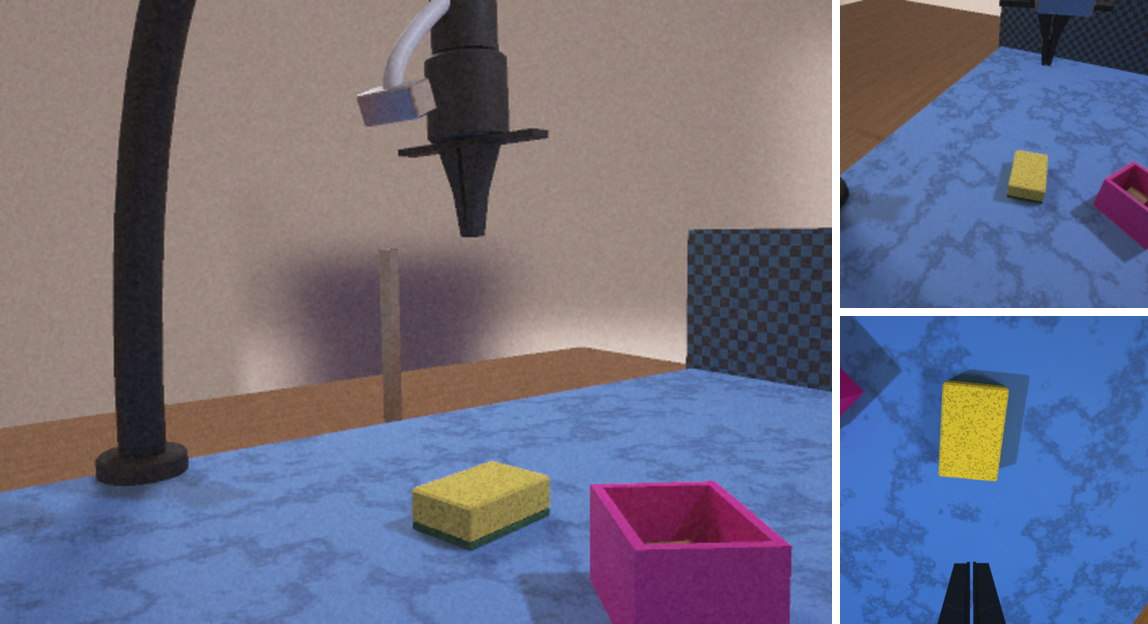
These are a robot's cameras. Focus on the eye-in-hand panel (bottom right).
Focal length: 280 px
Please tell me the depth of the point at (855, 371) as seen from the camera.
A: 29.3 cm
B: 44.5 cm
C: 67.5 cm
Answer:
A
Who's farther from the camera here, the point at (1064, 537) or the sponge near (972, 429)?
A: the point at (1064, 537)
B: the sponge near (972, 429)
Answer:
A
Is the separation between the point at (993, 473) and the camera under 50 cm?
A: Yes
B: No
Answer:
A
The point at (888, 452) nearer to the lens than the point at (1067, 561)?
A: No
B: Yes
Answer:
B
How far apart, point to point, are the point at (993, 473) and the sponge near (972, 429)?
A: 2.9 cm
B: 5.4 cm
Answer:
B
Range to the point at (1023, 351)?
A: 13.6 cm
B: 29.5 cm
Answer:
B
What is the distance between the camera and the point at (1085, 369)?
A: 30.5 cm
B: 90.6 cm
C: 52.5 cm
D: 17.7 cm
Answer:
A
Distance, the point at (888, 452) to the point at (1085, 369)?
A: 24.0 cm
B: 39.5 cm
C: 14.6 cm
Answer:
A
